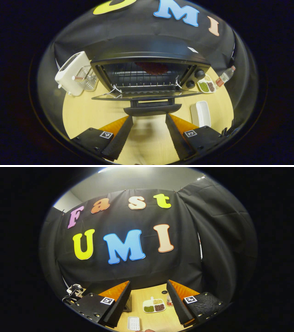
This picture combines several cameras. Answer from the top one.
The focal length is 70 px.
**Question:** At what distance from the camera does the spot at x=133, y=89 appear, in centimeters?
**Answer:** 25.4

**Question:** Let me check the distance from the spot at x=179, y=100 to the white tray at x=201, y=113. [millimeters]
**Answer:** 133

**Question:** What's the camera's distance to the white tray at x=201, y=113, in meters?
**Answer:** 0.229

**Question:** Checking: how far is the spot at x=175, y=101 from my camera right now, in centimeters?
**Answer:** 27.0

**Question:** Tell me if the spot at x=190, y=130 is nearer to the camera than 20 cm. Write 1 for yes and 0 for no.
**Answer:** 1

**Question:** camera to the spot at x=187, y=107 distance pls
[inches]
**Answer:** 10.1

